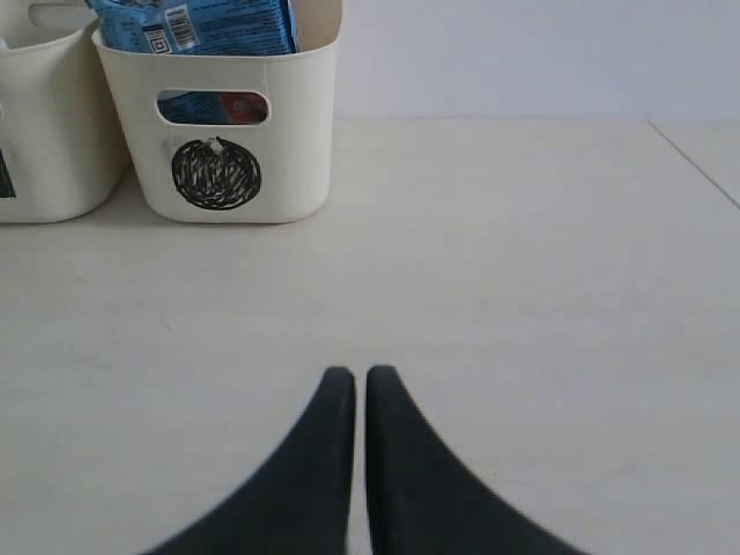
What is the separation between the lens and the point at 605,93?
0.646m

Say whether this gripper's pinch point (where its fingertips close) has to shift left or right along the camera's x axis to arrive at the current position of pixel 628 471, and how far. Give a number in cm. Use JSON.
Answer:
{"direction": "right", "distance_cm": 13.5}

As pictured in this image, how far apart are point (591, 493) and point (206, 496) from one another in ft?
0.623

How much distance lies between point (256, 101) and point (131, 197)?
0.464 feet

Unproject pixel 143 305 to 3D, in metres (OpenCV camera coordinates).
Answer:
(-0.153, 0.036, 0.393)

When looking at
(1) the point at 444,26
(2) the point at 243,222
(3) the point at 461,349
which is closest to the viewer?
(3) the point at 461,349

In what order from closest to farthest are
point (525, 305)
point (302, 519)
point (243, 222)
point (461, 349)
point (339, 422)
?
point (302, 519)
point (339, 422)
point (461, 349)
point (525, 305)
point (243, 222)

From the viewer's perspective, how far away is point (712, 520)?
27.6 centimetres

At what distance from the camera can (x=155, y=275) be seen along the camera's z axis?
418 millimetres

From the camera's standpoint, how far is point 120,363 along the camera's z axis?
1.148 feet

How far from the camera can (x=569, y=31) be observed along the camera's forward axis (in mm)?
605

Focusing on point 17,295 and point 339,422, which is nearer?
point 339,422

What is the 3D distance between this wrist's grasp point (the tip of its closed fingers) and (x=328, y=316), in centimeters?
26.7

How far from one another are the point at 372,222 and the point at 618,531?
0.937 ft

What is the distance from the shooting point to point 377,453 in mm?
85

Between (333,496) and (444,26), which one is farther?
(444,26)

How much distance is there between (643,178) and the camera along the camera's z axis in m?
0.550

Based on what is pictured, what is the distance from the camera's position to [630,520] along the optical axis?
275mm

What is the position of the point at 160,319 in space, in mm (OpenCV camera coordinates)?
(-138, 44, 381)

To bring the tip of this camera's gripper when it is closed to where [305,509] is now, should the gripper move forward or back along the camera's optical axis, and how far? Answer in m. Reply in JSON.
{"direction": "back", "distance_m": 0.052}

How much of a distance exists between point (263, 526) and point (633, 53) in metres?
0.677

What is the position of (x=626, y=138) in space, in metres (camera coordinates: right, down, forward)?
(0.280, -0.125, 0.623)

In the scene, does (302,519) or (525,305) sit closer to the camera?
(302,519)

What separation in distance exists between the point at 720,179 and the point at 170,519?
0.549 meters

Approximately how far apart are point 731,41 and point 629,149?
0.541 ft

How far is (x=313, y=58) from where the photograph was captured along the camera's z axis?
0.394 meters

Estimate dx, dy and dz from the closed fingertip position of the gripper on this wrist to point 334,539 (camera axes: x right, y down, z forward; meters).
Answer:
(-0.003, 0.000, -0.057)
